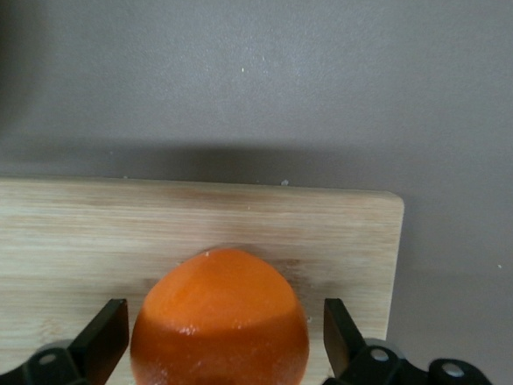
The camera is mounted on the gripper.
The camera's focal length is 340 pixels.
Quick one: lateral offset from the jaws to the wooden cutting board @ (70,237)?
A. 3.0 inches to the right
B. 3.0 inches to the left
B. 3.0 inches to the left
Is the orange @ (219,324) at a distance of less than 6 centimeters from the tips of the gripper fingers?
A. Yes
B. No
A. Yes
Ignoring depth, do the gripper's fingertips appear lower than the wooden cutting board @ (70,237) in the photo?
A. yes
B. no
A. yes
